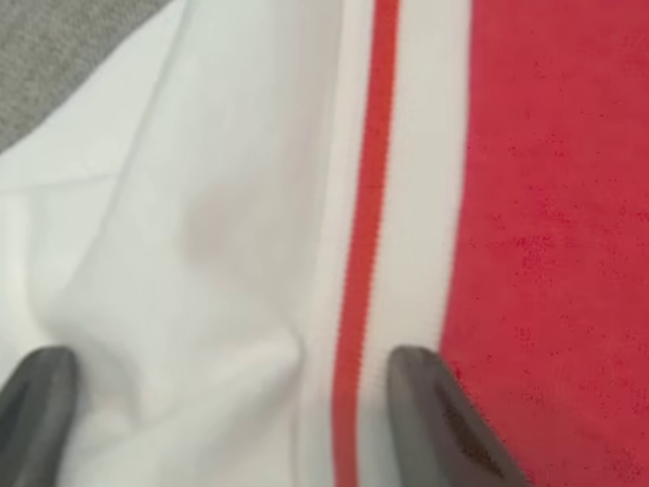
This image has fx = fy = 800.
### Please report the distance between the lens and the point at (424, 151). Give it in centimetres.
10.9 cm

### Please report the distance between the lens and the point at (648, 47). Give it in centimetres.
11.3 cm

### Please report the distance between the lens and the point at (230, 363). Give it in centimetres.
9.1 cm

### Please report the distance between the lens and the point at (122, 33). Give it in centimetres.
13.1 cm

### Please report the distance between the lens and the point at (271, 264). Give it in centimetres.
9.9 cm

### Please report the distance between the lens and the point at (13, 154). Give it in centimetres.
11.1 cm

